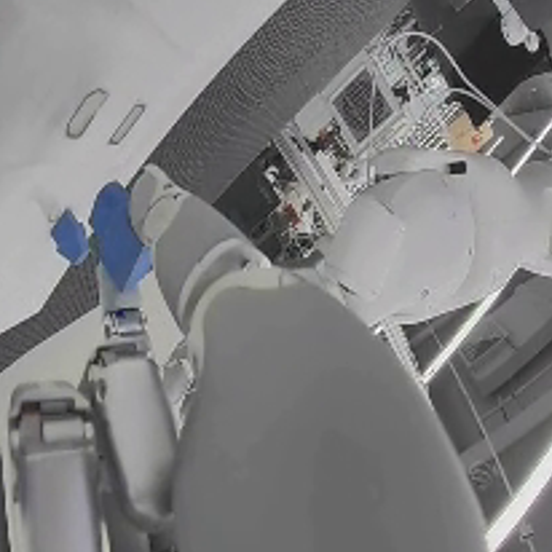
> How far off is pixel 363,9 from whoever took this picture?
~404 millimeters.
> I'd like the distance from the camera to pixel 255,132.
~508 millimeters.
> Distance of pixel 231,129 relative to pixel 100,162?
~232 millimeters.
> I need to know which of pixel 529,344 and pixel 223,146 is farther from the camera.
Pixel 529,344.
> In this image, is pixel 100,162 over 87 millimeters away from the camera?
Yes.
